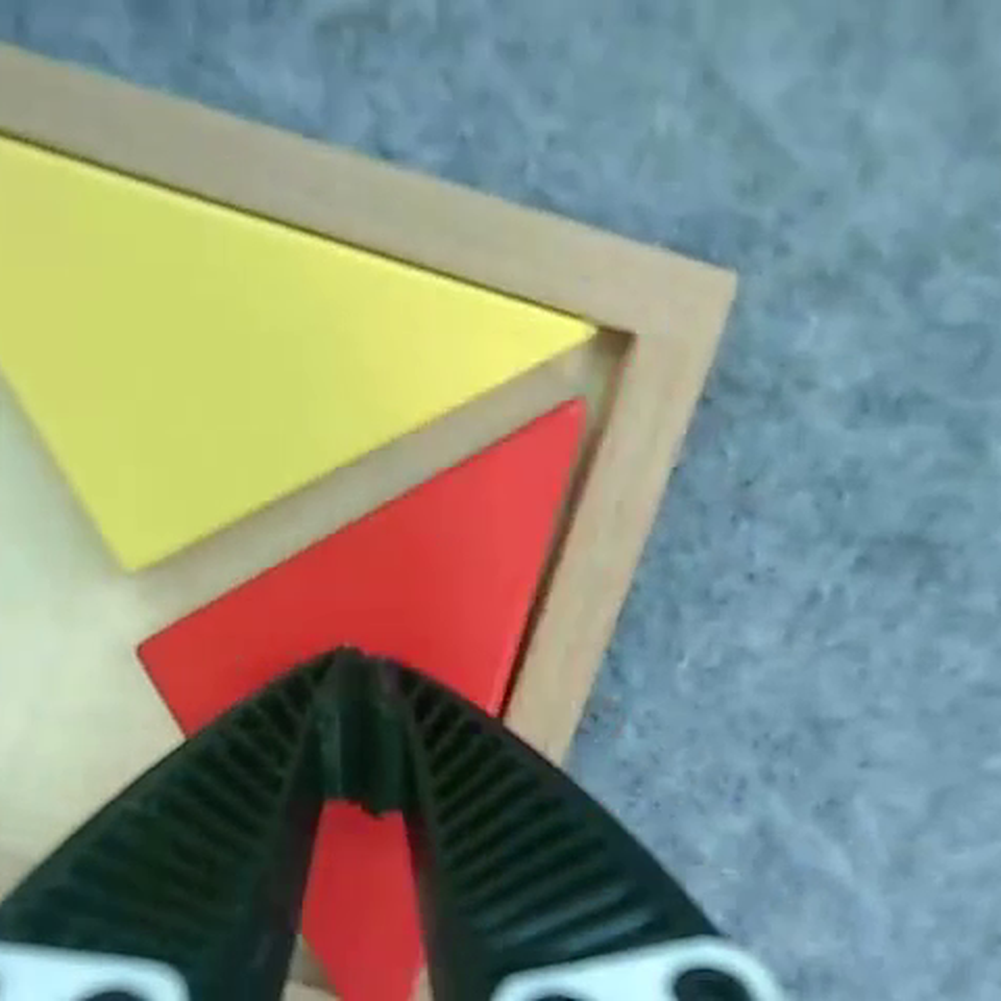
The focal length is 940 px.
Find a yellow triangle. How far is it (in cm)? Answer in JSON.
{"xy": [201, 355], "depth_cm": 11.5}
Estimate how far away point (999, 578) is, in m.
0.124
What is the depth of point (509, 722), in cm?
12.4
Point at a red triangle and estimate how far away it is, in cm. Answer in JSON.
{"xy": [428, 582], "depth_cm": 12.1}
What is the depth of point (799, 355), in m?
0.120
